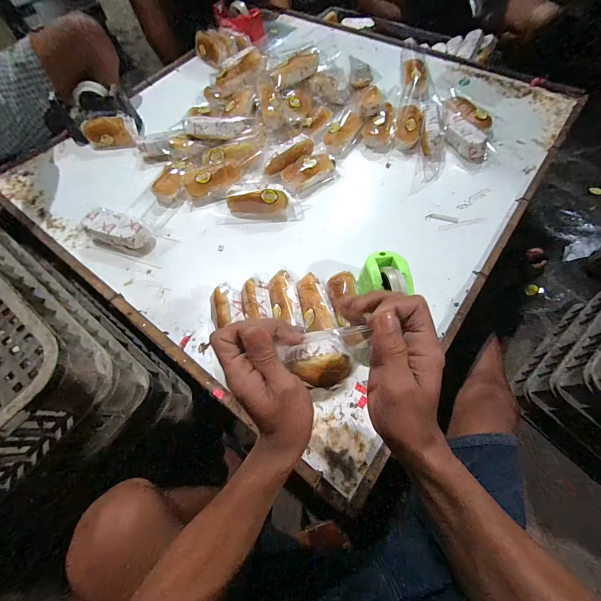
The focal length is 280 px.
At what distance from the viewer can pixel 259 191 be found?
614 millimetres

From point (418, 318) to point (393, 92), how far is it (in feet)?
2.83

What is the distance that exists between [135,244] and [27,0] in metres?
1.47

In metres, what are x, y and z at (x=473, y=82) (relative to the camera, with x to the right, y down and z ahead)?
(0.530, -0.665, 0.845)

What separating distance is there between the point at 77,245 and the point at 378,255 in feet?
2.19

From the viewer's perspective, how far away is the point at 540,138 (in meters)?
0.73

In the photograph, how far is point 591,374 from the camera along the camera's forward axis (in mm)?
485

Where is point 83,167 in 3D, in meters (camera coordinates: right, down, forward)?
(-0.599, -0.366, 0.764)

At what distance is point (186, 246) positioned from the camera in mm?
631

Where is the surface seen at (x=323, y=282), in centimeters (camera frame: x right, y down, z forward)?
(4.4, -3.3, 52.9)

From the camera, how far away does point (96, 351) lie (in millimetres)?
369

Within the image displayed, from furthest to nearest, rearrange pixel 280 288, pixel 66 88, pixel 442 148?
pixel 66 88, pixel 442 148, pixel 280 288

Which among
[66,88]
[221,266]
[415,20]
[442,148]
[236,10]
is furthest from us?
[415,20]

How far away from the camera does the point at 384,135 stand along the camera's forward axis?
0.73 m

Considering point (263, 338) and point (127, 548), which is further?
point (127, 548)

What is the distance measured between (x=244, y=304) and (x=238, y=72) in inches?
27.72

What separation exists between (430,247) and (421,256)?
0.03m

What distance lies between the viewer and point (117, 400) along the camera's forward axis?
40.8 centimetres

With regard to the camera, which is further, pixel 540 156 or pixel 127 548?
pixel 540 156

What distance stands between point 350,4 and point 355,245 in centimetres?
135.9

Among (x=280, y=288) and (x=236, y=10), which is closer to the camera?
(x=280, y=288)

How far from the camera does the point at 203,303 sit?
0.56 m

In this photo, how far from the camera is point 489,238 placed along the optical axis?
0.59 meters
